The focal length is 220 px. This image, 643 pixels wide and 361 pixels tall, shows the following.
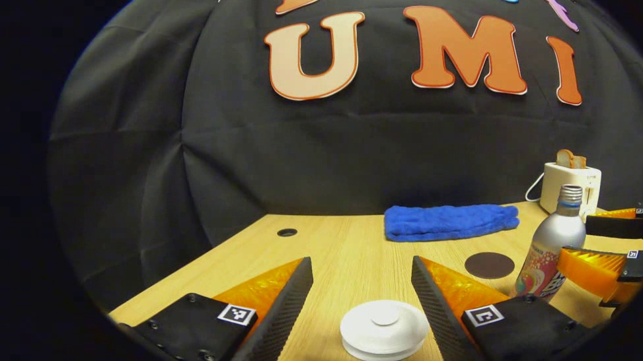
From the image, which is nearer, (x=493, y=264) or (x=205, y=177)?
(x=493, y=264)

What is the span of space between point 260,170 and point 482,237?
2.195 feet

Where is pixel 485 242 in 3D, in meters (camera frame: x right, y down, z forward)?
(0.359, 0.167, 0.352)

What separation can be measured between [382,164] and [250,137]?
0.42m

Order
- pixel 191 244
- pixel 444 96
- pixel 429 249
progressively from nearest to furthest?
pixel 429 249, pixel 444 96, pixel 191 244

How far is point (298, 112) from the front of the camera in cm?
59.0

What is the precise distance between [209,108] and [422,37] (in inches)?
27.82

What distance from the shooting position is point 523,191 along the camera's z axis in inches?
17.83

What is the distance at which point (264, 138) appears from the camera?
2.072 feet

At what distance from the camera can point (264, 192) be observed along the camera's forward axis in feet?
2.25

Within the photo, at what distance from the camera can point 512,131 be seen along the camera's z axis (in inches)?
15.75

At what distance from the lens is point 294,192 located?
674mm

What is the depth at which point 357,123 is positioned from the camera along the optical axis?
55.4cm

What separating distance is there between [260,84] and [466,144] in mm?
643

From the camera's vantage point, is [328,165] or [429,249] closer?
[429,249]

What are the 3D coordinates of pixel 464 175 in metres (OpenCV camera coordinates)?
(0.402, -0.015, 0.498)

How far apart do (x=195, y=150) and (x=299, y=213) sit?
446 mm

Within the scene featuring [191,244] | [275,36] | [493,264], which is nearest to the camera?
[493,264]

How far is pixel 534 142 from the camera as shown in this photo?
1.262 ft

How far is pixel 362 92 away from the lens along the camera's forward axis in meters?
0.52

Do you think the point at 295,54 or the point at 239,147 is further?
the point at 239,147

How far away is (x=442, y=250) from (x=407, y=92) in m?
0.46

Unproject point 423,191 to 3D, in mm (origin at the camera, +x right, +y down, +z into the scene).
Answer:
(294, 37, 558)
